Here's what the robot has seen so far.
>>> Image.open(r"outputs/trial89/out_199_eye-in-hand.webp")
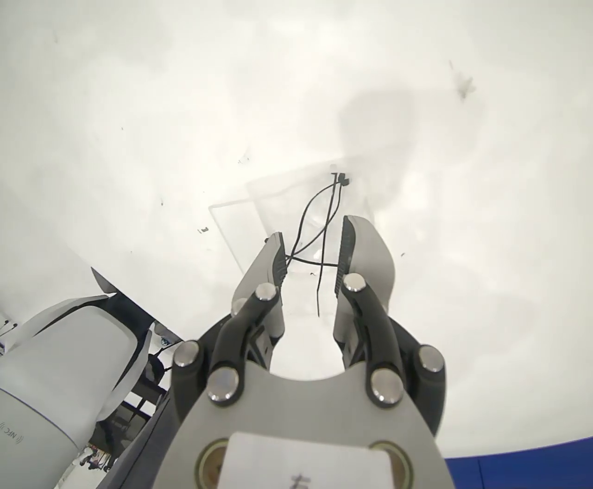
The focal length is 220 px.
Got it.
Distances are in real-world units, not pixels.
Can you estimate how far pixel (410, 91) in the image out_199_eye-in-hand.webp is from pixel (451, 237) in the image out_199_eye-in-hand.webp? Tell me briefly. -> ~3.6 in
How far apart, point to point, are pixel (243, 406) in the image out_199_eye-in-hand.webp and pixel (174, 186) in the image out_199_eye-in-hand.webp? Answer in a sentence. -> The distance is about 6.9 in.
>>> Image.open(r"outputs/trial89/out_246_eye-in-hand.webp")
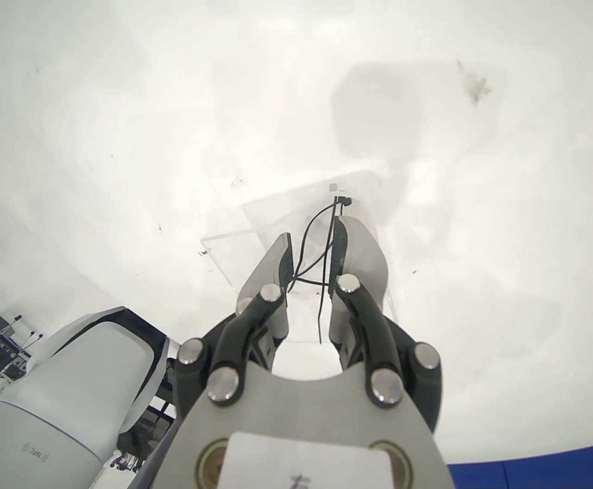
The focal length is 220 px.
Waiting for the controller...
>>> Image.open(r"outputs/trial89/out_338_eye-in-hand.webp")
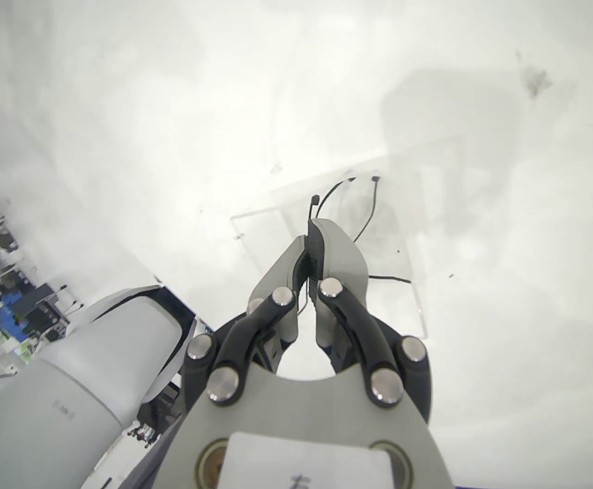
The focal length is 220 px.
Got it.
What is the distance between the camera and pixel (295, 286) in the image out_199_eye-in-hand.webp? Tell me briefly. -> Close to 7.9 in.
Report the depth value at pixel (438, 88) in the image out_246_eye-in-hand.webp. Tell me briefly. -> Maybe 3.7 in.
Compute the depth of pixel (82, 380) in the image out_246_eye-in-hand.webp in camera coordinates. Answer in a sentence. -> Pixel (82, 380) in the image out_246_eye-in-hand.webp sits about 13.1 in away.
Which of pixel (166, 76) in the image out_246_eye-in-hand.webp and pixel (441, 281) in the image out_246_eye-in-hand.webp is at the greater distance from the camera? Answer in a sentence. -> That's pixel (441, 281) in the image out_246_eye-in-hand.webp.
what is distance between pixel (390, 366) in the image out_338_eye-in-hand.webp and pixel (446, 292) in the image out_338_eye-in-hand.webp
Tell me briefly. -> Straight line: 4.1 in.
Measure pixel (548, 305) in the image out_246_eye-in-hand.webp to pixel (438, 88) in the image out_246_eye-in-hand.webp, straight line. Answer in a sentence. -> It comes to 5.9 in.
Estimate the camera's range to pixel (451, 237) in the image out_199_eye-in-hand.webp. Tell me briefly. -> Around 5.7 in.
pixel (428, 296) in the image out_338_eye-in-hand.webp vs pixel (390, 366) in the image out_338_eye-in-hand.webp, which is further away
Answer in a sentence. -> That would be pixel (428, 296) in the image out_338_eye-in-hand.webp.
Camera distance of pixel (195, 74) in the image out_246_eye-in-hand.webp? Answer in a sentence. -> Pixel (195, 74) in the image out_246_eye-in-hand.webp sits about 4.5 in away.
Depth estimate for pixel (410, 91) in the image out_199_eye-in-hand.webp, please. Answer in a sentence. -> The depth is 4.4 in.
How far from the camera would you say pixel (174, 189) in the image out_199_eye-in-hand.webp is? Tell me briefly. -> Maybe 7.0 in.
